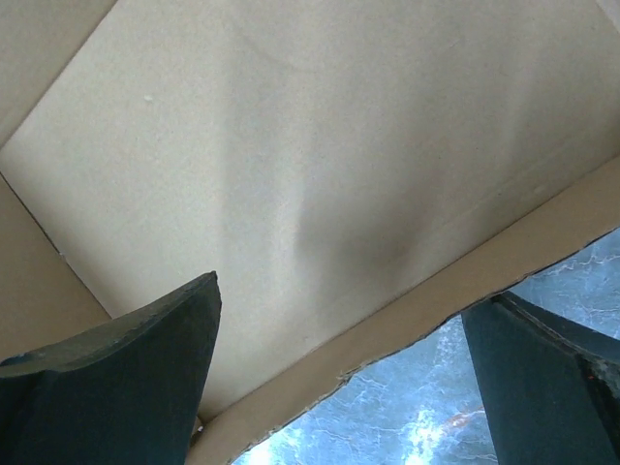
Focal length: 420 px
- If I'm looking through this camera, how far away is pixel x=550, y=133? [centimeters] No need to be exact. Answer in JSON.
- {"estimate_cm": 15}
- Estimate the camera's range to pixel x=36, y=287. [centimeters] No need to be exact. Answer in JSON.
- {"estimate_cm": 22}
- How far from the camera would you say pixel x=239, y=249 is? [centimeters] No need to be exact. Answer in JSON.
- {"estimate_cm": 21}
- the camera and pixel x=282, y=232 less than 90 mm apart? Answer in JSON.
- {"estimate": false}
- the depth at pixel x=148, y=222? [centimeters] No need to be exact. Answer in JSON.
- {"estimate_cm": 22}
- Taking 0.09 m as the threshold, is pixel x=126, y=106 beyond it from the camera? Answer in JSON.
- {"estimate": true}
